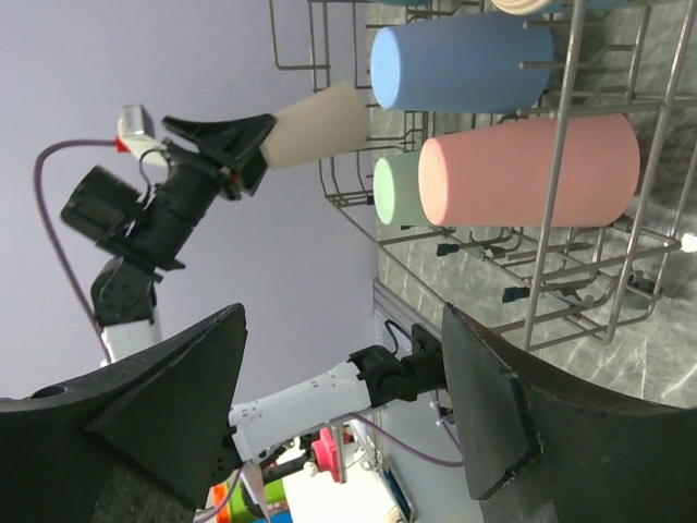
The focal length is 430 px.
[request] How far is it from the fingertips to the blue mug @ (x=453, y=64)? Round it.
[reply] About 0.25 metres.
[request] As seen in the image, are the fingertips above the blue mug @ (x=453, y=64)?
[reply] No.
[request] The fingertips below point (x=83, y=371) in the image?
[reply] No.
